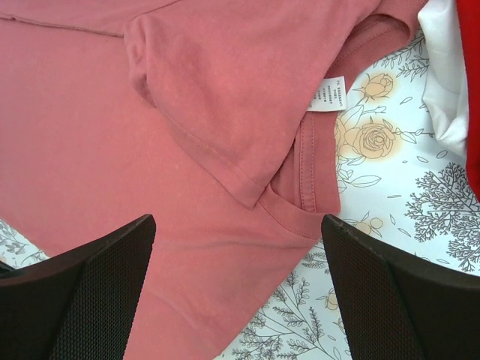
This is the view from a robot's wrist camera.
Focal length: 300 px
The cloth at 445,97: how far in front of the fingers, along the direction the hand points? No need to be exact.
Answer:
9 cm
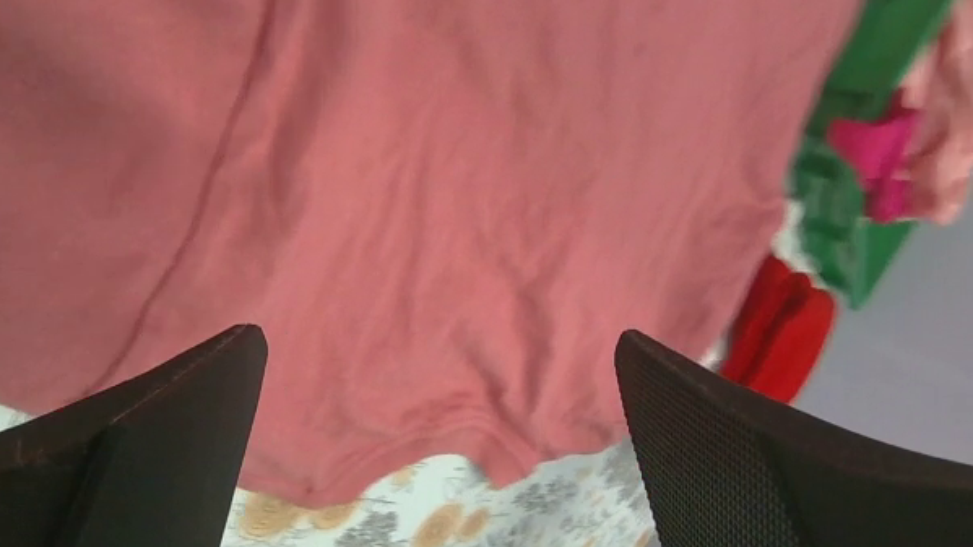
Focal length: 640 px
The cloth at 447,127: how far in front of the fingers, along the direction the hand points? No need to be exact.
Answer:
13 cm
